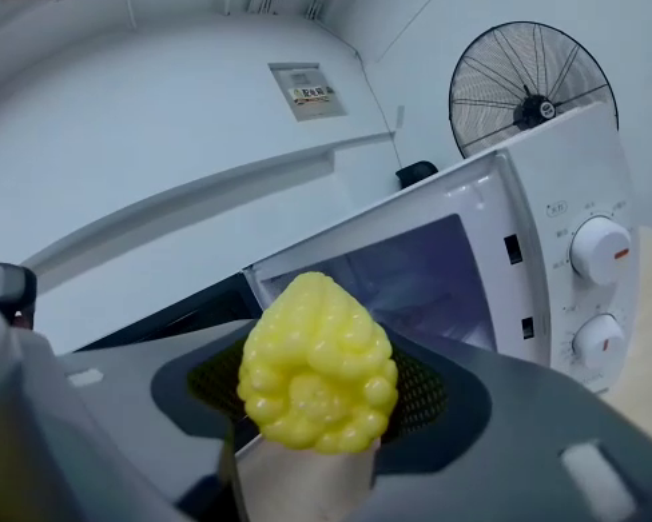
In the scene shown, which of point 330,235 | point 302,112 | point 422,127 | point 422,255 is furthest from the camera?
point 422,127

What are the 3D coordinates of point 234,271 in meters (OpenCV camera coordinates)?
(-0.482, 0.066, 1.018)

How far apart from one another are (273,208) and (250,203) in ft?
0.442

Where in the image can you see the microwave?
[561, 226]

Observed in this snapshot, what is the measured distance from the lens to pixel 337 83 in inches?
46.67

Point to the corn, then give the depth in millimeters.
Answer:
(318, 363), 70 millimeters

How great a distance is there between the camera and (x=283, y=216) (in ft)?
3.752

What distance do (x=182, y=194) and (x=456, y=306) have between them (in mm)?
1183

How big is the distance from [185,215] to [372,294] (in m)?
1.001

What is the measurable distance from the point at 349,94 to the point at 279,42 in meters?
0.721

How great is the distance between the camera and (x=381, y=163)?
1342 millimetres

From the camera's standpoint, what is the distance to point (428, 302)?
35.2 cm

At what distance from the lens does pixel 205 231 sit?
0.959m

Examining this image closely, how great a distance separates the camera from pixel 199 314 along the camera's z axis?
25.1 centimetres

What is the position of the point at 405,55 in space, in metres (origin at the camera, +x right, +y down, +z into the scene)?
(0.627, -1.521, 0.989)

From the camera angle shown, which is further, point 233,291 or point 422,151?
point 422,151

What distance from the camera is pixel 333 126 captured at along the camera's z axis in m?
1.145

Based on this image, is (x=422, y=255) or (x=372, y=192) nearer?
(x=422, y=255)

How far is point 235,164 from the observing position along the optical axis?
891 mm
